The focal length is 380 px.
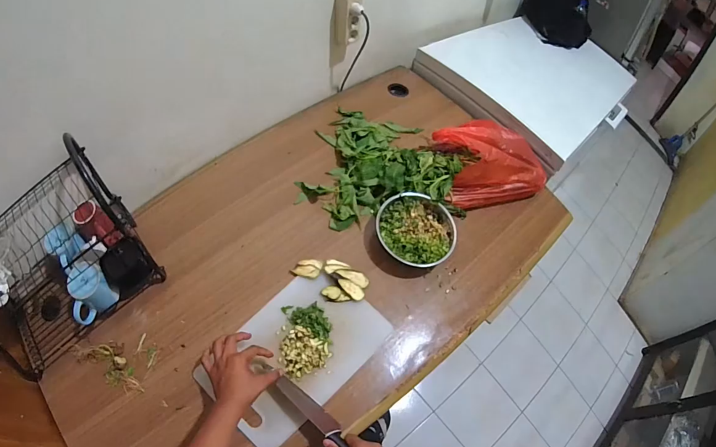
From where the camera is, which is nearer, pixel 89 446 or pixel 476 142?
pixel 89 446

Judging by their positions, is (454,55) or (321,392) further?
(454,55)

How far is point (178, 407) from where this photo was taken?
629 mm

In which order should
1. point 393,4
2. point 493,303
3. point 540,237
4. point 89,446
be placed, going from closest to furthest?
point 89,446 → point 493,303 → point 540,237 → point 393,4

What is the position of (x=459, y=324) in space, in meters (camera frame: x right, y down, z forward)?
(0.225, 0.212, 0.788)

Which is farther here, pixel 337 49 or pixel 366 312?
pixel 337 49

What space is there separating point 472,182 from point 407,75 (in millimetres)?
525

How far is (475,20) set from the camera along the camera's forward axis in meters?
1.309

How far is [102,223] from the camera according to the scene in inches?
26.40

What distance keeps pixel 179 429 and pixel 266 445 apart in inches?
7.16

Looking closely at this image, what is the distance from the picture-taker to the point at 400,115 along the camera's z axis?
1085 millimetres

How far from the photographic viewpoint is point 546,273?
1680 millimetres

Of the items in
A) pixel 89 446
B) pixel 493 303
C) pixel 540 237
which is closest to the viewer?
pixel 89 446

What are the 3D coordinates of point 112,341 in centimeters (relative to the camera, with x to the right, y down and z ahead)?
(-52.4, 24.1, 65.8)

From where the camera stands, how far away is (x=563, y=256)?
1.749 meters

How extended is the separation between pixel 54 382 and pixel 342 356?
66.7cm

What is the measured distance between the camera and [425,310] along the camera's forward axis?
0.795 metres

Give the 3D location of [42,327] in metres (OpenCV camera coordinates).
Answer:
(-0.735, 0.220, 0.633)

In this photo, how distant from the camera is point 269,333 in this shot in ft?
2.382

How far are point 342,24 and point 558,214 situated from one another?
76.9 centimetres

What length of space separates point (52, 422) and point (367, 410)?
2.252 feet

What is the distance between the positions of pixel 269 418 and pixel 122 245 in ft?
1.502

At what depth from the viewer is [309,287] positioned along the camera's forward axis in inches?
30.64
